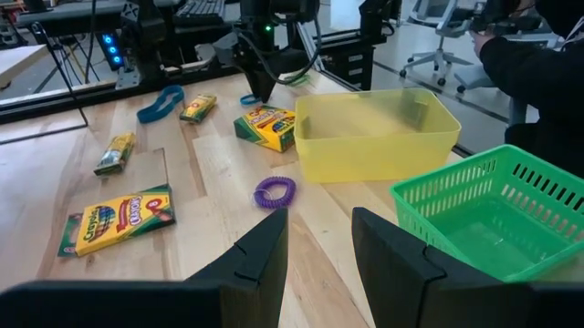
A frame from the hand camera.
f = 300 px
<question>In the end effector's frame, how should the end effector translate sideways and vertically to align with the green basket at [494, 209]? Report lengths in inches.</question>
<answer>8 in right, then 4 in down</answer>
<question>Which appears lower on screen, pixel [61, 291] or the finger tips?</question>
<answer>pixel [61, 291]</answer>
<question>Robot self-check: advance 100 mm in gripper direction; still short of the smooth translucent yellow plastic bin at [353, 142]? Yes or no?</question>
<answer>yes</answer>
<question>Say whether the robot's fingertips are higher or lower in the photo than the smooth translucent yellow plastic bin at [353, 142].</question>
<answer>lower</answer>
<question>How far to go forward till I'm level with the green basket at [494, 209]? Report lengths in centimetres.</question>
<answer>18 cm</answer>
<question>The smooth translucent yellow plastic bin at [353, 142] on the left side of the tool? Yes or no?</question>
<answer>no</answer>
